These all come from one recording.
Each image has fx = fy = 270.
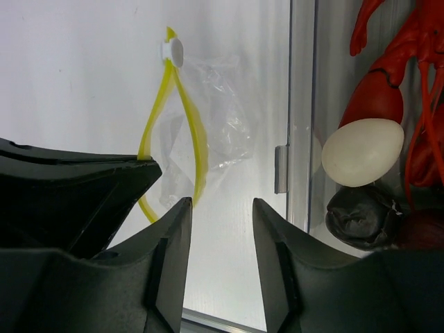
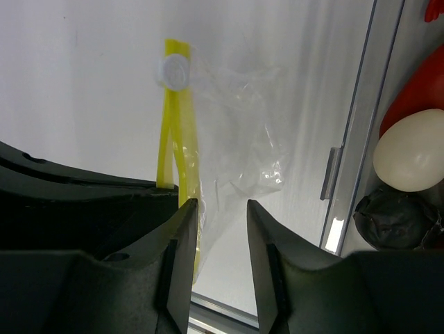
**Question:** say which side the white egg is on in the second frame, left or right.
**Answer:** right

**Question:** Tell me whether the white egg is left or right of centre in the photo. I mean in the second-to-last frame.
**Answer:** right

